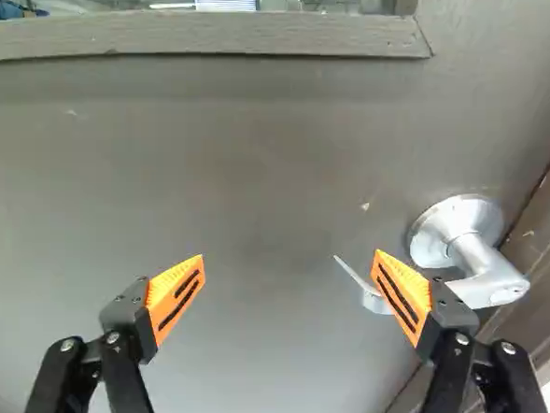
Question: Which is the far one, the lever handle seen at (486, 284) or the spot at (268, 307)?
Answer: The spot at (268, 307), it's more distant.

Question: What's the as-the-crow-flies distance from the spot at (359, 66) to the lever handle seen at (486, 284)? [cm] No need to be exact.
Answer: Looks like 18 cm.

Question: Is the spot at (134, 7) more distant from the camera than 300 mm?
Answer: no

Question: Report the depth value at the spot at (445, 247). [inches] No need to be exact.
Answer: Looks like 8 in.

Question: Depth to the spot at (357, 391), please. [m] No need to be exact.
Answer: Roughly 0.39 m from the viewpoint.

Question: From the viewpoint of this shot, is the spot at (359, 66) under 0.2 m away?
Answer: yes

